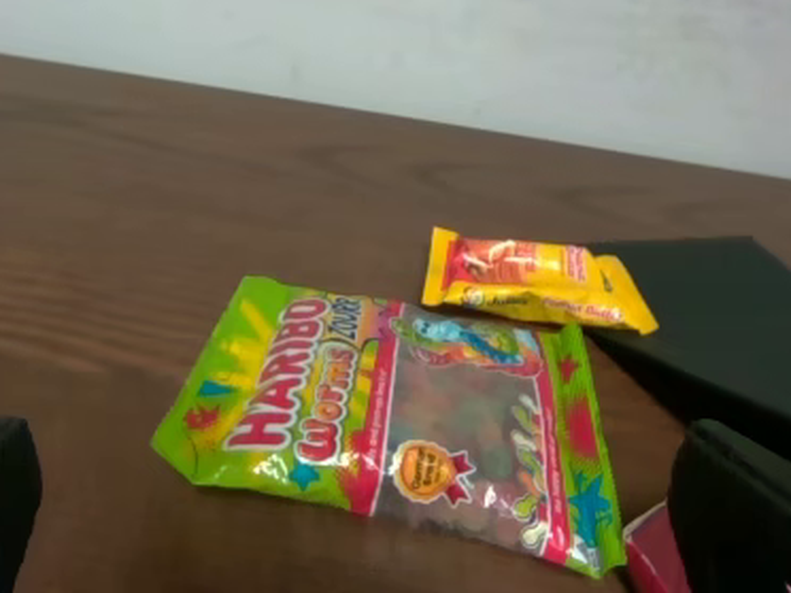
Is the gap between the fingertips and the small orange-yellow packet @ (522, 281) smaller than 20 cm? Write 1 for yes and 0 for no.
0

